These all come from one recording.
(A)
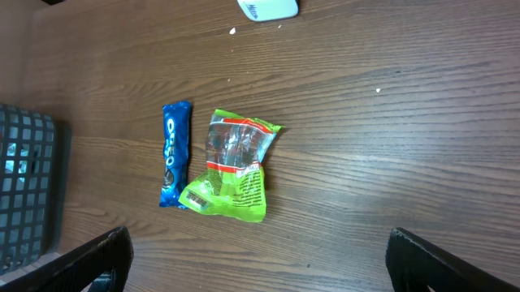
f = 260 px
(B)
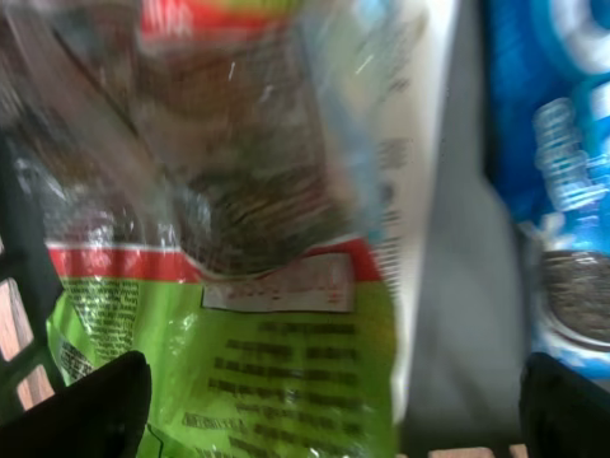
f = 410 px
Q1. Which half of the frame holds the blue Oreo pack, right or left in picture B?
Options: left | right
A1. right

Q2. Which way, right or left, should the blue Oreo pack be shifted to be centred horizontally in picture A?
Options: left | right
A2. right

